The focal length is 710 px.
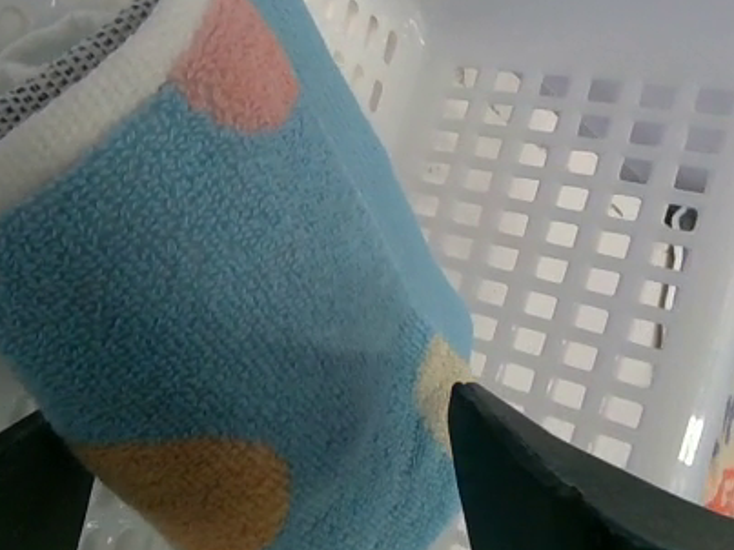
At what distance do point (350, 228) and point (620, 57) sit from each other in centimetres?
11.1

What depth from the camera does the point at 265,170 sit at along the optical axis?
0.105 meters

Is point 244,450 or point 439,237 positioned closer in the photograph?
point 244,450

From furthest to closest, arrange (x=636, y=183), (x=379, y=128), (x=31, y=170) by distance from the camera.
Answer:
(x=379, y=128) > (x=636, y=183) > (x=31, y=170)

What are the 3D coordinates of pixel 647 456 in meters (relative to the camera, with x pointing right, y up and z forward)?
(0.068, -0.044, 0.176)

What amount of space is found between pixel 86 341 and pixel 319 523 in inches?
2.20

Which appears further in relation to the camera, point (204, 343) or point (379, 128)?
point (379, 128)

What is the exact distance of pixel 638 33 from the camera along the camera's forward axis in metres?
0.188

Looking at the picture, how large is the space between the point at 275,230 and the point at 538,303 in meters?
0.105

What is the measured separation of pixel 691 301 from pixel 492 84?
80mm

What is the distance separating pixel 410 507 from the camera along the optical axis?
0.141 metres

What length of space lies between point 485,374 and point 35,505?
12.2cm

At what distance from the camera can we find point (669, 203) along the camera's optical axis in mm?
183

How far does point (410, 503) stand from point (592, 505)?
62 millimetres

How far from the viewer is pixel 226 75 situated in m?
0.099

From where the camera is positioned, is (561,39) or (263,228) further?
(561,39)

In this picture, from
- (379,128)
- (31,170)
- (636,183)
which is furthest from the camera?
(379,128)

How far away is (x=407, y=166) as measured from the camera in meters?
0.216

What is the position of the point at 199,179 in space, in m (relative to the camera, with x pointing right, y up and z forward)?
(-0.023, 0.013, 0.097)

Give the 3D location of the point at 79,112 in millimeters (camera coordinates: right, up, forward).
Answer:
(-36, 20, 86)

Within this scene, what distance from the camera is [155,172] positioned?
9.3 cm

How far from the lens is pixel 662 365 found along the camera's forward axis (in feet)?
0.586

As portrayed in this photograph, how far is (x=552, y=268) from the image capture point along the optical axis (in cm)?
19.2
